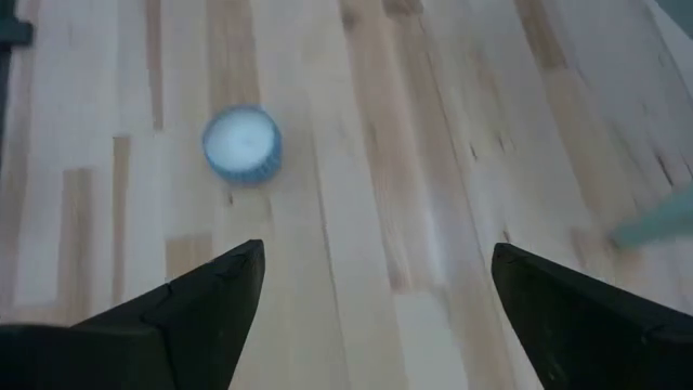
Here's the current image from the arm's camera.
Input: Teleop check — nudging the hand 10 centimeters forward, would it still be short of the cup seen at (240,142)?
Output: yes
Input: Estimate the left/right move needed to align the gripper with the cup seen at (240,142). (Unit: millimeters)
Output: left by 96 millimeters
